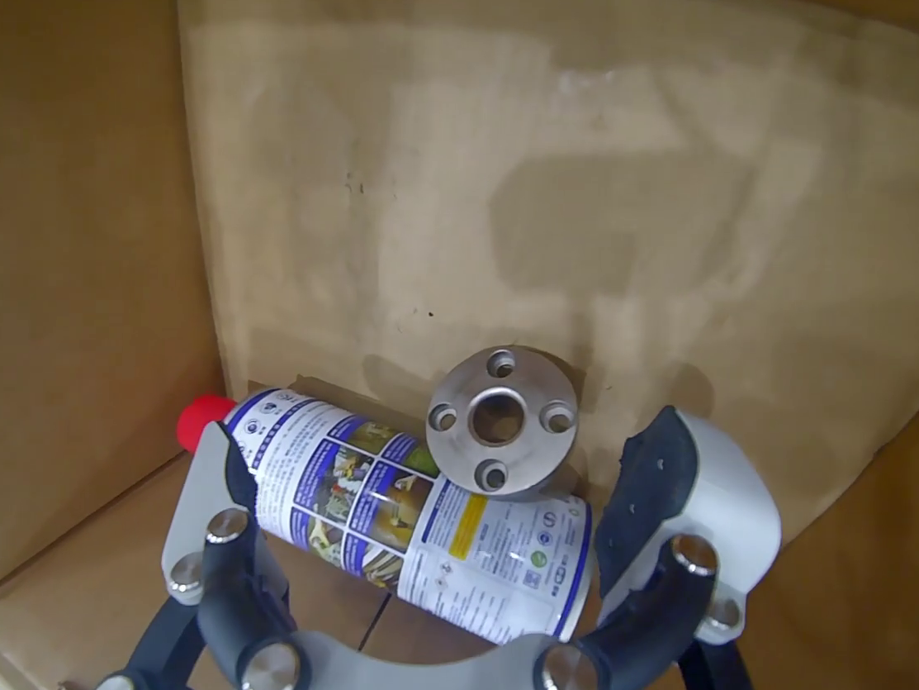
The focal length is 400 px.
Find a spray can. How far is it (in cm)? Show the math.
Pixel: (351, 490)
Opposite edges: (357, 576), (411, 435)
Span in the image = sqrt((411 - 357)^2 + (576 - 435)^2) = 151 px
Real span: about 5.8 cm
Distance = focal length * real span / span in the image = 400 * 5.8 / 151 = 15.4 cm
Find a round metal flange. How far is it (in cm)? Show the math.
Pixel: (502, 417)
Opposite edges: (484, 494), (521, 347)
Span in the image = sqrt((521 - 484)^2 + (494 - 347)^2) = 152 px
Real span: about 5.5 cm
Distance = focal length * real span / span in the image = 400 * 5.5 / 152 = 14.5 cm
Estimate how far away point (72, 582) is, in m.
0.158
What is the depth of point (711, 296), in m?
0.119
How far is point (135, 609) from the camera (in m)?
0.154
